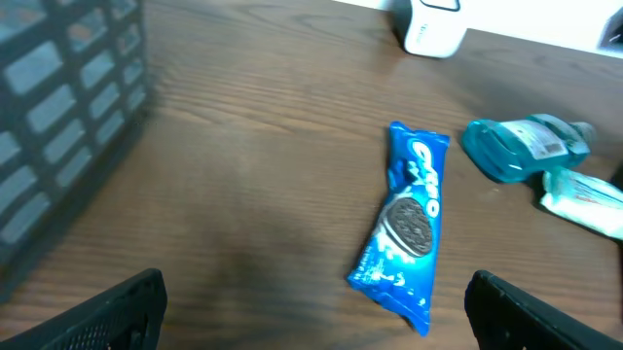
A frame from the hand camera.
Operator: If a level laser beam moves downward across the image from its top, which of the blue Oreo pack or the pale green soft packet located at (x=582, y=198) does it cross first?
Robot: The pale green soft packet
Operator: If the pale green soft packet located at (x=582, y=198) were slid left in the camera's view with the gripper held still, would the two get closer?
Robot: Yes
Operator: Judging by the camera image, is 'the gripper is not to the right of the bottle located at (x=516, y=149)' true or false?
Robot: True
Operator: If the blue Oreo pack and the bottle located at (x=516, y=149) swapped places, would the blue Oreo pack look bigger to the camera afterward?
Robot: No
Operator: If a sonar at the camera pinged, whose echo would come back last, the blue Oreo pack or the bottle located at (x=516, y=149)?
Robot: The bottle
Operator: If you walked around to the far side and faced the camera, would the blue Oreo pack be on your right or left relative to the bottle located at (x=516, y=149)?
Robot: Right
